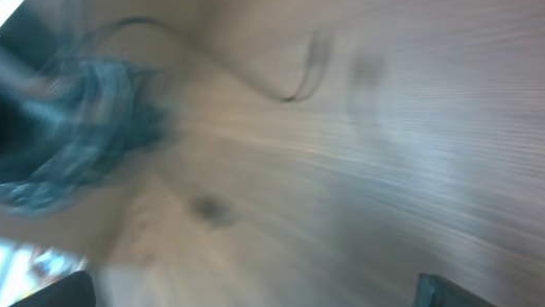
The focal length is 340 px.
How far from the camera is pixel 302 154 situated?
1.094 ft

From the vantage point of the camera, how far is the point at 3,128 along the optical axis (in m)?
0.18

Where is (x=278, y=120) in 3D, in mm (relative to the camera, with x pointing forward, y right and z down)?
(390, 6, -37)

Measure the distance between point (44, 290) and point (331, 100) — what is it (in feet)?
0.94

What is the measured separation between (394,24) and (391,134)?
10.4cm

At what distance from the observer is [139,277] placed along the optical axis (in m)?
0.59

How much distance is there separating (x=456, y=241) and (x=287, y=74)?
0.28 m

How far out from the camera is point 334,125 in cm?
30.9

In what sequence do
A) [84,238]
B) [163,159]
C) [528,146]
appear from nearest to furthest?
[528,146], [163,159], [84,238]

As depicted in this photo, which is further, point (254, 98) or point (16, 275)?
point (16, 275)

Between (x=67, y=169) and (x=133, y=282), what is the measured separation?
19.38 inches

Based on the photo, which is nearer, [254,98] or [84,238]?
[254,98]

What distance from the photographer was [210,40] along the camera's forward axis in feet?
2.43

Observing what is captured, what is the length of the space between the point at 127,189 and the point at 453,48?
2.738 feet

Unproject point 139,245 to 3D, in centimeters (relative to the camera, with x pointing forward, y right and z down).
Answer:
(65.0, -26.2, 18.2)

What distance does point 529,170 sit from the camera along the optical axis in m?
0.17

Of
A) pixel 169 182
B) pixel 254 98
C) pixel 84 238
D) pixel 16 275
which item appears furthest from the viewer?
pixel 16 275

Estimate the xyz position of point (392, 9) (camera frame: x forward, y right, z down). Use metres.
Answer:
(0.304, 0.105, -0.126)

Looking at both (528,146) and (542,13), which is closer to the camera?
(528,146)

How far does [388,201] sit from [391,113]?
0.07 meters

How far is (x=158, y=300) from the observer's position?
48.9cm

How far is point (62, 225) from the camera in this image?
81.8 centimetres

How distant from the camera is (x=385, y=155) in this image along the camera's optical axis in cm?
25.1
